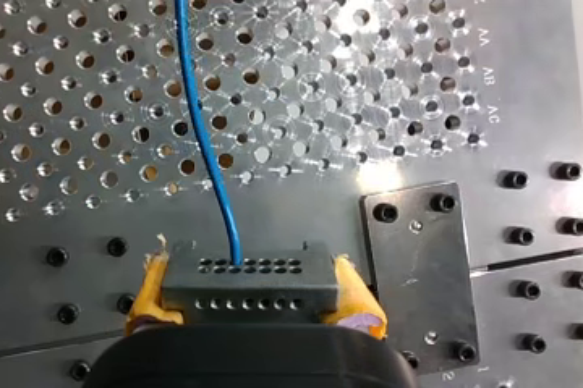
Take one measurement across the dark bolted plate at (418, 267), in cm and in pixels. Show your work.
Physical size ≈ 5.1 cm
Edge pixels: (373, 286), (468, 273)
Size in the image = √((468 - 373)² + (286 - 273)²) = 96 px
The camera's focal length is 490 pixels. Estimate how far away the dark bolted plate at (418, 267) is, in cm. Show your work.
Depth = focal length · physical size / size in the image = 490 · 5.1 / 96 = 26.0 cm
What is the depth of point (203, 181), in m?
0.252
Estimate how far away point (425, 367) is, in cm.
26.2
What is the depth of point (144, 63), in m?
0.245
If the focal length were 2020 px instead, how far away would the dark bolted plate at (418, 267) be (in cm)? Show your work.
Depth = focal length · physical size / size in the image = 2020 · 5.1 / 96 = 107.3 cm
